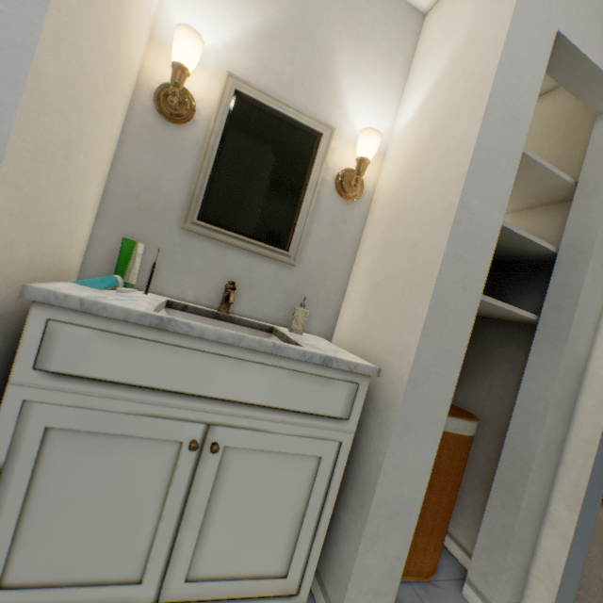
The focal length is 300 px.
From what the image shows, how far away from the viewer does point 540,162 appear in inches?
48.6

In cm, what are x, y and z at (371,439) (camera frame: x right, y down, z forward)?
(23, 46, 101)

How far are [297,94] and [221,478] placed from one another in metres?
1.48

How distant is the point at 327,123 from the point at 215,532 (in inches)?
61.8

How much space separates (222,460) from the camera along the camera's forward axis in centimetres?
84

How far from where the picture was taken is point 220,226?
1251 mm

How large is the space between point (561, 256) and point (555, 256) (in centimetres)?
10

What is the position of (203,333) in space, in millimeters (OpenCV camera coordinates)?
(-250, 81, 771)

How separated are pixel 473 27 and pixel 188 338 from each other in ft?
4.83

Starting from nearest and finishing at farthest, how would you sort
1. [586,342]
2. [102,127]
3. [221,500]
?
[221,500]
[102,127]
[586,342]

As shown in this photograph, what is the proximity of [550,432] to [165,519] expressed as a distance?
1388 mm

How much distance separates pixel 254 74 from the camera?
125 cm

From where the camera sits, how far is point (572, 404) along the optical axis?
3.96 ft

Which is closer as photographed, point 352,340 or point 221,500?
point 221,500

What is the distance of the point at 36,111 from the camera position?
2.07 ft

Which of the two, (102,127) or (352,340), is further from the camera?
(352,340)

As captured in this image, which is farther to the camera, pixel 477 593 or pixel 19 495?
pixel 477 593

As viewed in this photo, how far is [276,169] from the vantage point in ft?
4.28

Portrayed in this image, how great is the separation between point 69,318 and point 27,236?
24cm

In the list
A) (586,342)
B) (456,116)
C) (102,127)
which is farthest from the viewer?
(586,342)

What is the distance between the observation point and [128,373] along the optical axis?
29.1 inches

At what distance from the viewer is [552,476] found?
1.21m

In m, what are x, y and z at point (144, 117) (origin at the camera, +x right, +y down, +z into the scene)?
(-0.59, -0.69, 1.13)
